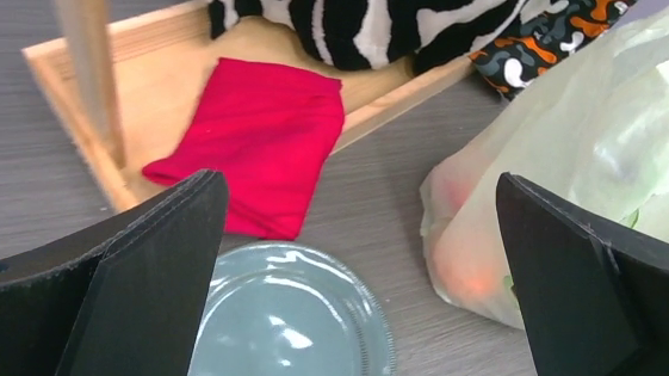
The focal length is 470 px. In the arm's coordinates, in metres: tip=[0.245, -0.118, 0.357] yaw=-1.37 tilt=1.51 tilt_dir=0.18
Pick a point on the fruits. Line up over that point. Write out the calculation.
Fruits: pixel (466, 270)
Spot straight below the gripper: (246, 362)
Offset right in the picture ≈ 0.189 m
Offset up in the picture ≈ 0.078 m
Picture right, in the arm's axes = (cos(yaw), sin(yaw)) = (cos(-1.37), sin(-1.37)) = (0.199, -0.980)
Picture up, in the arm's axes = (-sin(yaw), cos(yaw)) = (0.980, 0.199)
Move = offset right * picture right + offset up * picture up = 0.189 * (0.199, -0.980) + 0.078 * (0.980, 0.199) = (0.114, -0.170) m
New position = tip + move = (0.245, -0.118) + (0.114, -0.170) = (0.359, -0.288) m
Length of the move = sqrt(0.114^2 + (-0.170)^2) = 0.205 m
Already lined up (within 0.02 m)? 0.205 >= 0.02, so no
